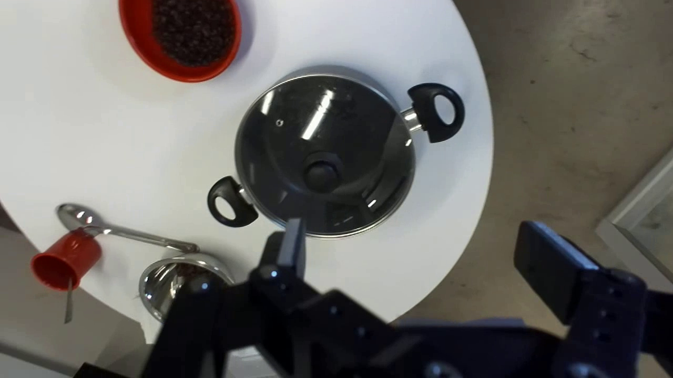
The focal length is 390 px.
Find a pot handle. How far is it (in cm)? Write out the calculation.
Location: (225, 189)
Opposite edges: (215, 183), (242, 226)
Apparent span = sqrt((242 - 215)**2 + (226 - 183)**2) = 51 px
Physical span ~ 7.7 cm
Distance from the camera = focal length * physical span / apparent span = 390 * 7.7 / 51 = 58.9 cm
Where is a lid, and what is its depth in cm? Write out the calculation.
Location: (326, 151)
Opposite edges: (241, 125), (409, 185)
Apparent span = sqrt((409 - 241)**2 + (185 - 125)**2) = 178 px
Physical span ~ 24.3 cm
Distance from the camera = focal length * physical span / apparent span = 390 * 24.3 / 178 = 53.2 cm
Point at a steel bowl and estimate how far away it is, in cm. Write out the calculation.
Location: (166, 274)
Opposite edges: (142, 301), (218, 259)
Apparent span = sqrt((218 - 142)**2 + (301 - 259)**2) = 87 px
Physical span ~ 17.2 cm
Distance from the camera = focal length * physical span / apparent span = 390 * 17.2 / 87 = 77.1 cm
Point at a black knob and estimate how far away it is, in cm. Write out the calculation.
Location: (321, 180)
Opposite edges: (304, 177), (339, 177)
Apparent span = 339 - 304 = 35 px
Physical span ~ 4.7 cm
Distance from the camera = focal length * physical span / apparent span = 390 * 4.7 / 35 = 52.4 cm
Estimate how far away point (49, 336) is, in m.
1.35
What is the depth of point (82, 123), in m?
0.65
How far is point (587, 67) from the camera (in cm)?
128.2
